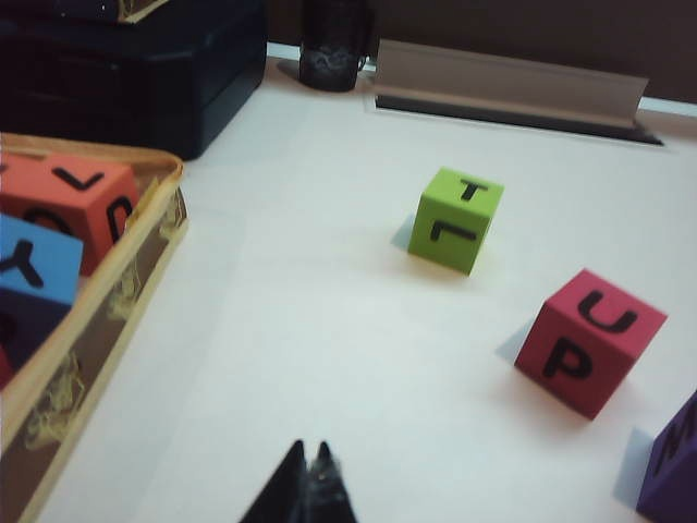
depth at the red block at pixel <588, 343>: 0.26 m
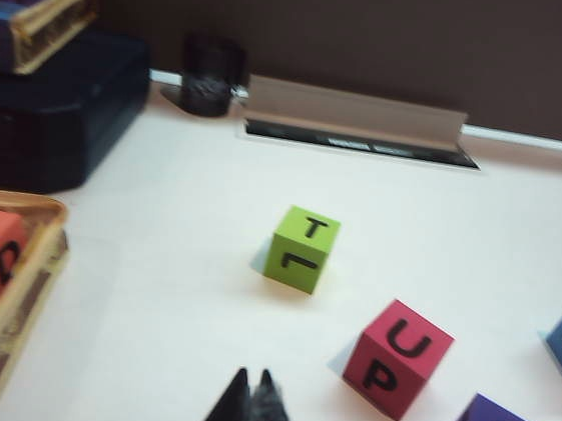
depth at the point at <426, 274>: 0.46 m
